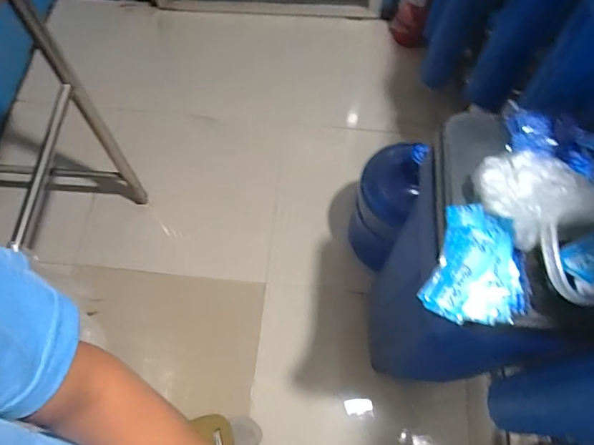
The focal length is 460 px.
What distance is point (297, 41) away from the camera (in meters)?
1.793

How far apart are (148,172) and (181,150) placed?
5.66 inches

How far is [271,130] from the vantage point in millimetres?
1702

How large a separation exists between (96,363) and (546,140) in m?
0.642

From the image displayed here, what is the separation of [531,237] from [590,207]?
74mm

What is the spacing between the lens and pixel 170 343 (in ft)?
4.241

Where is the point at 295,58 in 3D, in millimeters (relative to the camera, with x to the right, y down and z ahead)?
(-4, -654, 1845)

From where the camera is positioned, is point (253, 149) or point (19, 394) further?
point (253, 149)

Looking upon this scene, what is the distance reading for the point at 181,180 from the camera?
170.5 centimetres

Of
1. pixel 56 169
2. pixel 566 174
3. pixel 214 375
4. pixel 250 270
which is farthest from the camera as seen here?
pixel 250 270

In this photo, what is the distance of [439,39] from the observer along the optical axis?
5.202 feet

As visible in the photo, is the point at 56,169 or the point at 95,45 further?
the point at 95,45

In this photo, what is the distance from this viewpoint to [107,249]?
1.619 meters

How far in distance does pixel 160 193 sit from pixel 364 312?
0.852 meters

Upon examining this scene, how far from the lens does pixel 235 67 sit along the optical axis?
1945 mm

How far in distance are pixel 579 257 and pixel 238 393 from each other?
36.38 inches

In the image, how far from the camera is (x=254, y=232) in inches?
65.72

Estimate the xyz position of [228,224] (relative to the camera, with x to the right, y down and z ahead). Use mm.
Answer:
(-250, 7, 1695)

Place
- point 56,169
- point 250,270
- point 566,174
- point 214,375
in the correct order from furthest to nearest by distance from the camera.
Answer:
point 250,270, point 56,169, point 214,375, point 566,174

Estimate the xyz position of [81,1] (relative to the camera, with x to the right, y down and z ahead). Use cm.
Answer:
(-81.3, -83.1, 174.5)

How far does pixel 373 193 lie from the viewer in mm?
1142

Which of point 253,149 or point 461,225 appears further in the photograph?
point 253,149

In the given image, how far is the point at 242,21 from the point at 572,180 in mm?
1475
